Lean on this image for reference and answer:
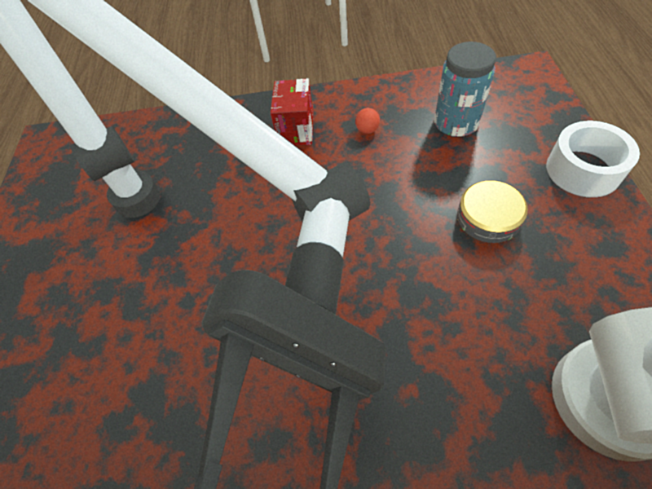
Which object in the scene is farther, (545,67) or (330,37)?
(330,37)

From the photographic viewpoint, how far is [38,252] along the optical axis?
617 mm

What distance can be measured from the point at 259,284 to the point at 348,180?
6.05 inches

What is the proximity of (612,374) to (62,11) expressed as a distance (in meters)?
0.579

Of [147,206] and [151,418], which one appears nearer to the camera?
[151,418]

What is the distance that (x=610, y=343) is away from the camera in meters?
0.370

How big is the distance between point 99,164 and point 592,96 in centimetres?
182.1

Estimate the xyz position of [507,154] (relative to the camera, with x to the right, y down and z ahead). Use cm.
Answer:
(27.9, -13.8, 63.8)

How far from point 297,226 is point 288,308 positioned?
1.074ft

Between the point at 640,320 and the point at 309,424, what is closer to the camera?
the point at 640,320

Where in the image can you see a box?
(292, 111)

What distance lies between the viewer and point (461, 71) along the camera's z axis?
569mm

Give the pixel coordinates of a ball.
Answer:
(367, 121)

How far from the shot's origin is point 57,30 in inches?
90.18

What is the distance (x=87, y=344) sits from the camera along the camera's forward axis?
532 millimetres

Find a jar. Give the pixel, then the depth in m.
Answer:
(464, 88), 0.585 m

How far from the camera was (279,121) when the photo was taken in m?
0.645

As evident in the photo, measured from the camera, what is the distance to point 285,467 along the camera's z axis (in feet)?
1.434

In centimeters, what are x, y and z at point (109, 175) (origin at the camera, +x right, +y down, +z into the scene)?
(-29.8, -9.5, 57.2)

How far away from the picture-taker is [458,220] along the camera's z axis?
0.574m
